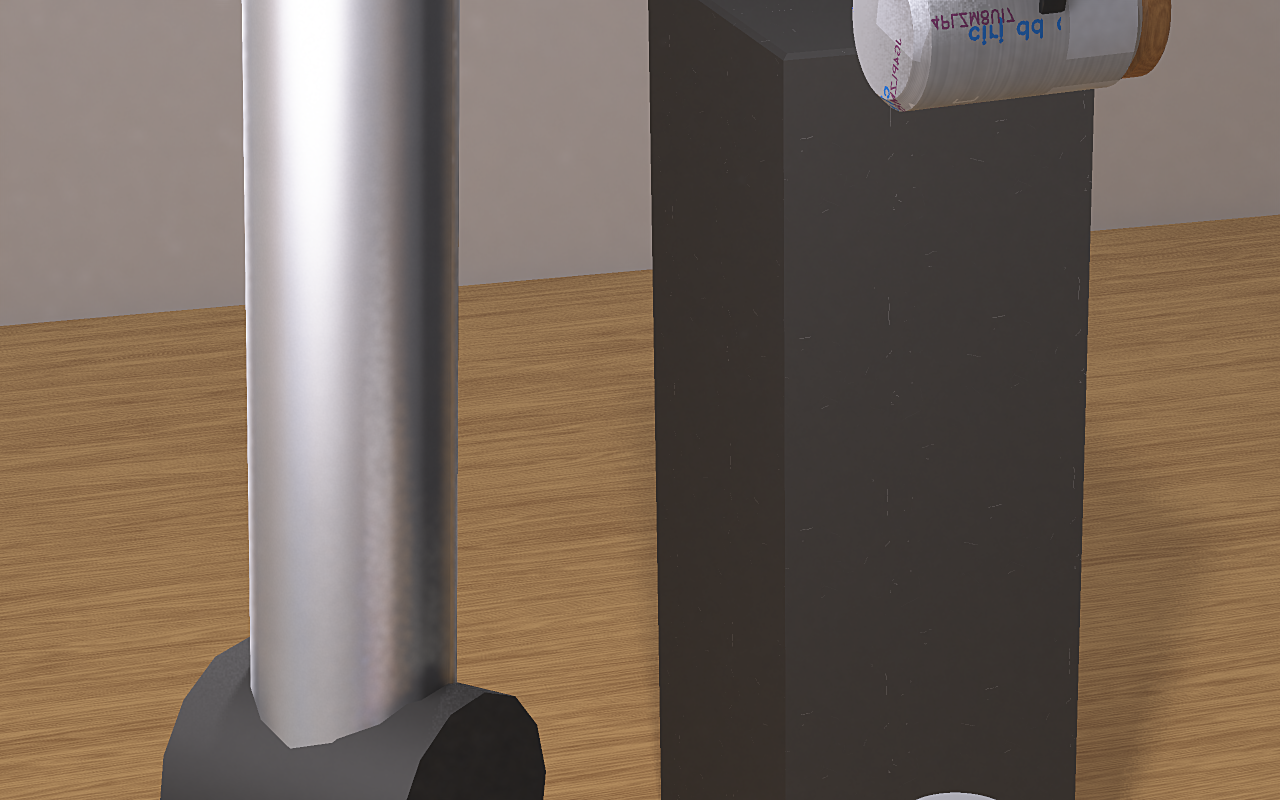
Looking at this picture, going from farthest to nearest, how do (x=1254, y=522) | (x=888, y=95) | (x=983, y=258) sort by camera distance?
(x=1254, y=522) → (x=983, y=258) → (x=888, y=95)

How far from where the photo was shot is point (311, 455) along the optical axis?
45.80 inches

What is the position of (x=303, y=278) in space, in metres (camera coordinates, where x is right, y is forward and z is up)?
(-0.111, 1.147, 0.040)

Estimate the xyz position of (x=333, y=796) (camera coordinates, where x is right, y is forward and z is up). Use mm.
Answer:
(-104, 1181, -135)

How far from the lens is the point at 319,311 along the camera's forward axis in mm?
1148

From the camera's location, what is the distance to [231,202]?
14.498 feet

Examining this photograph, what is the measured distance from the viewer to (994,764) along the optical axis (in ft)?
8.840

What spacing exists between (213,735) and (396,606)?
8.6 centimetres

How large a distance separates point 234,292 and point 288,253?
333.7 cm

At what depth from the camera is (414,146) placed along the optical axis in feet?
3.741

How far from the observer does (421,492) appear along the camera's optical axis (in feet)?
3.854

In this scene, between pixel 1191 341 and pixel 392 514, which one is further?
pixel 1191 341

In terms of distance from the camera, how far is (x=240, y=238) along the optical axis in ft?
14.557

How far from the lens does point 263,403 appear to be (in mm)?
1171

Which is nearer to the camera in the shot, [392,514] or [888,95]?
[392,514]

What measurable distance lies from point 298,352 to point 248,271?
0.037m

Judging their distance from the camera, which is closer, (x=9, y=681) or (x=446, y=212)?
(x=446, y=212)

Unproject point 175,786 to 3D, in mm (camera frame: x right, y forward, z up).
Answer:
(-162, 1215, -135)

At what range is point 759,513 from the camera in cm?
263.7

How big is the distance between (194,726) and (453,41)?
25.9cm

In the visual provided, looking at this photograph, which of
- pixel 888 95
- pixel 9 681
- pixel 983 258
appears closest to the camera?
pixel 888 95

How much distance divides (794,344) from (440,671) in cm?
134.9

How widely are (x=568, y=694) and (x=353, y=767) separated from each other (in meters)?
2.125
